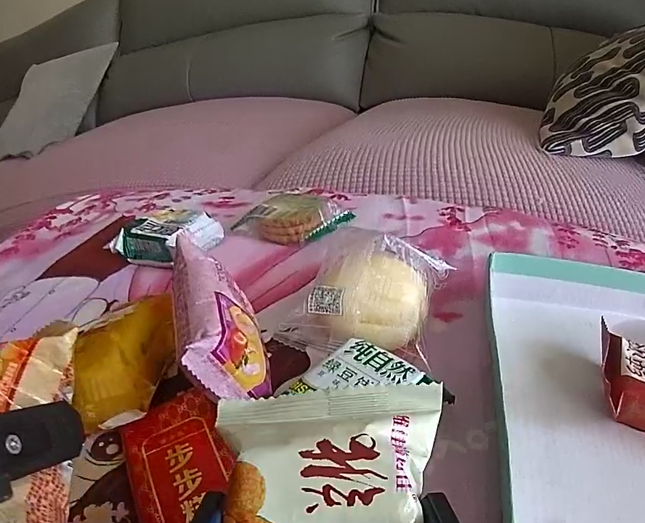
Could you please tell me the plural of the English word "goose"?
Geese

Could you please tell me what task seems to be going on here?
A gripper appears to be picking up packaged snacks, perhaps to sort them into a box.

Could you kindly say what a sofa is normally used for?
It is normally used for sitting or relaxing on.

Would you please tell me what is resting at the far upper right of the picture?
It is a cushion with a dark and light wavy pattern.

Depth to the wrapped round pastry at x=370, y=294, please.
Roughly 21.7 cm from the viewpoint.

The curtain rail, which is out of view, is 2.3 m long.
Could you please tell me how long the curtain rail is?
The curtain rail is 2.3 m long.

